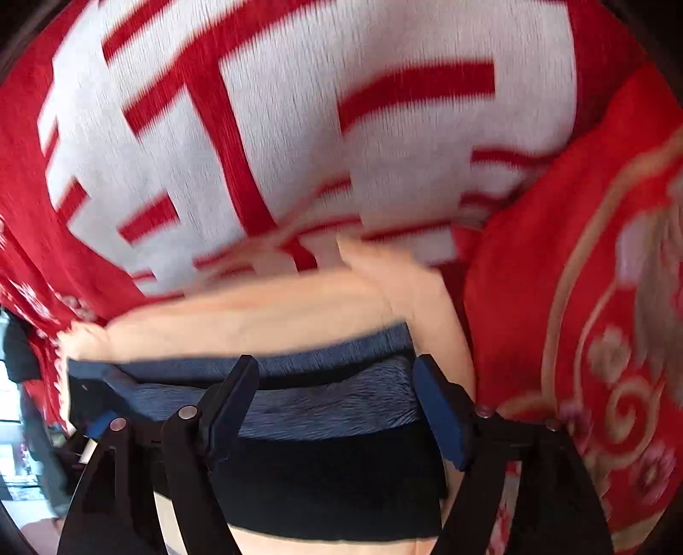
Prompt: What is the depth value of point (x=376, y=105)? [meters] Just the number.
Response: 0.083

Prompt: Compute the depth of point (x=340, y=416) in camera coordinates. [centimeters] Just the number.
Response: 16.8

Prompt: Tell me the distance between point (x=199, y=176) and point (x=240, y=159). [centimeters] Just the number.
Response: 2.6

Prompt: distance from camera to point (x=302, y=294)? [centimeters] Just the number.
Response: 20.2

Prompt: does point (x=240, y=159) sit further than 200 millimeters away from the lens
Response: no

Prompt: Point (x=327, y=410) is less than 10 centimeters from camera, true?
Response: no

